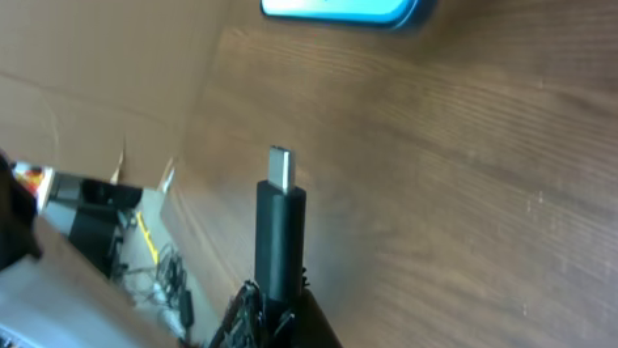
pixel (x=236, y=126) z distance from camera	71.7 centimetres.
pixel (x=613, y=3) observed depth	30.5 centimetres.
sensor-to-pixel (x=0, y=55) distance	66.6 centimetres.
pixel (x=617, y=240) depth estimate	27.9 centimetres.
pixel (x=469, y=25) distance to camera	39.3 centimetres.
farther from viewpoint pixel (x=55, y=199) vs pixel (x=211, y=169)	Pixel (x=55, y=199).
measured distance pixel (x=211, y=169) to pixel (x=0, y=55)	39.6 centimetres.
